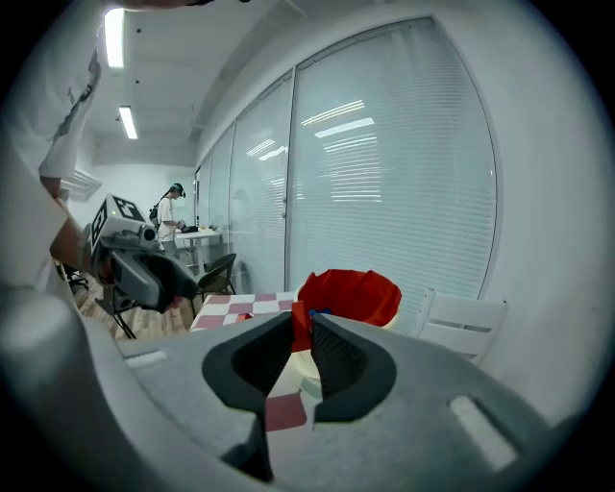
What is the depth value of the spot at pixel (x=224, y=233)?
1.93 m
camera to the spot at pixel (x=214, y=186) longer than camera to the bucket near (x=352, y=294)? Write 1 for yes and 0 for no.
1
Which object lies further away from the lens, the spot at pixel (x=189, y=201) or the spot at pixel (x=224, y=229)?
the spot at pixel (x=189, y=201)
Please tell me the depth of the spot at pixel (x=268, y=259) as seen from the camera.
1.23 m
